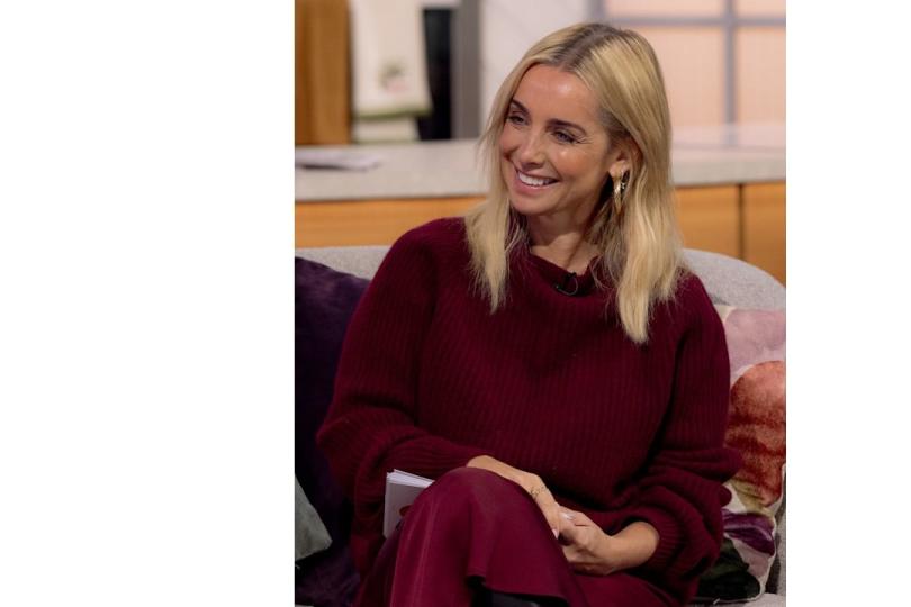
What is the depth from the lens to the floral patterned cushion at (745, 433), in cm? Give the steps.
Edge pixels: (759, 309), (732, 605)
True span parallel to the image plane ≈ 36.9 cm
Span in pixels = √((759 − 732)² + (605 − 309)²) = 297 px
Focal length ≈ 4840 px
Distance from the camera = focal length × true span ÷ span in pixels = 4840 × 36.9 ÷ 297 = 601.3 cm
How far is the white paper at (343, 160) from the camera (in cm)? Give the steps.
Edge pixels: (294, 158), (381, 158)
True span parallel to the image plane ≈ 12.6 cm
Span in pixels = 381 − 294 = 87 px
Distance from the camera = focal length × true span ÷ span in pixels = 4840 × 12.6 ÷ 87 = 701.0 cm
